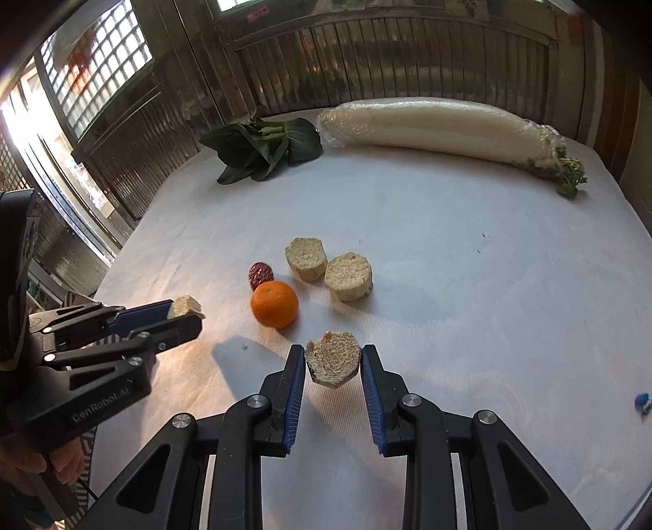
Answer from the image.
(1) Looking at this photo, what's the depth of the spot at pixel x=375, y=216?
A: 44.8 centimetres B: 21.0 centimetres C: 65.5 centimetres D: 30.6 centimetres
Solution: B: 21.0 centimetres
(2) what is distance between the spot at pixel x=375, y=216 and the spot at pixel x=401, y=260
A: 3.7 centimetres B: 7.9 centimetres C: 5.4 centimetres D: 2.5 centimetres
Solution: C: 5.4 centimetres
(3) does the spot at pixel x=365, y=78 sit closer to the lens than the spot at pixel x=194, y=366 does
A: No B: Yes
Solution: A: No
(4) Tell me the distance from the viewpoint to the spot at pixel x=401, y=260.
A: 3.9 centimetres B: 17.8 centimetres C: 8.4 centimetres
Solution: B: 17.8 centimetres
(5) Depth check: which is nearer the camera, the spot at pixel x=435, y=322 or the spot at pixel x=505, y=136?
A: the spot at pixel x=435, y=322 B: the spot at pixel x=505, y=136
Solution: A: the spot at pixel x=435, y=322
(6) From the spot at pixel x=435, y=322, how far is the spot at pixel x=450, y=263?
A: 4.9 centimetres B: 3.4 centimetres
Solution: A: 4.9 centimetres
